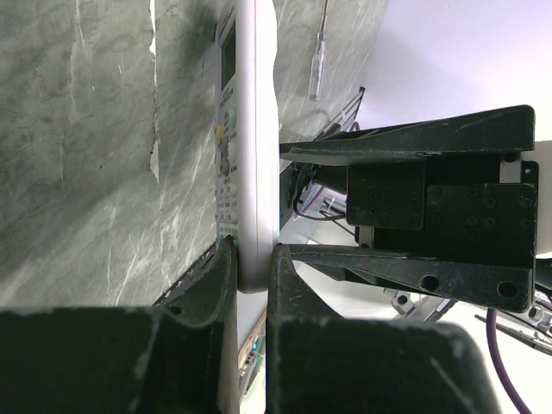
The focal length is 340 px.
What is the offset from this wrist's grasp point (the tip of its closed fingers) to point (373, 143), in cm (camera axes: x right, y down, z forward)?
(5.4, -5.0, 1.4)

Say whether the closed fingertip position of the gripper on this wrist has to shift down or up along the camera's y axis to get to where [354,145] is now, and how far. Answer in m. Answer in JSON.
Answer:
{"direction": "up", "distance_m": 0.048}

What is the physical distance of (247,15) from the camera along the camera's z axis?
0.132 meters

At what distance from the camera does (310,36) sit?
0.301m

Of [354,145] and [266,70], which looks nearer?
[266,70]

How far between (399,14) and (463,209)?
597 mm

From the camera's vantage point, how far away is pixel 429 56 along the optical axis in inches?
25.28

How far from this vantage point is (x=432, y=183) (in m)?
0.187

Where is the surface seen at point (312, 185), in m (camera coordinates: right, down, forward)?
(0.064, -0.039, 0.571)

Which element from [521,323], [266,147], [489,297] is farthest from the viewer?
[521,323]

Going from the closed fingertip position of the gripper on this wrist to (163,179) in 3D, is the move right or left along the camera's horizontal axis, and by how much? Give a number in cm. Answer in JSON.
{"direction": "left", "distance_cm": 5.5}

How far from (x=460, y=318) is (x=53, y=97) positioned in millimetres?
1097

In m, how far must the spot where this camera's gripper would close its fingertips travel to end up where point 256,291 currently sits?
0.060

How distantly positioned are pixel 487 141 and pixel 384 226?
0.070m

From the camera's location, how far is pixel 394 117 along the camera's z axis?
0.735m

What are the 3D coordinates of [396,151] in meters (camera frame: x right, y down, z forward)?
(0.060, -0.028, 0.165)

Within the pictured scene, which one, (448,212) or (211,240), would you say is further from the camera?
(211,240)

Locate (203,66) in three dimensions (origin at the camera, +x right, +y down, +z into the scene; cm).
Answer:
(-3.7, -7.4, 17.5)

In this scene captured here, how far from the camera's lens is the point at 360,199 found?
0.212m

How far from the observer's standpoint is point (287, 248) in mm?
133

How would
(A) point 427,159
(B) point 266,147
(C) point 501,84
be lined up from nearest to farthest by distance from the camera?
1. (B) point 266,147
2. (A) point 427,159
3. (C) point 501,84

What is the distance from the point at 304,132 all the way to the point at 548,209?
11.56 inches

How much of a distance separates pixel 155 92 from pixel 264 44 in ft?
0.177

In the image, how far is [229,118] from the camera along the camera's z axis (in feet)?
0.461

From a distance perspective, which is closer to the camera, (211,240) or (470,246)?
(470,246)

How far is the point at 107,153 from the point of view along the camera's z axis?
0.140 metres

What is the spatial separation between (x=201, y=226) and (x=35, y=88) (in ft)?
0.538
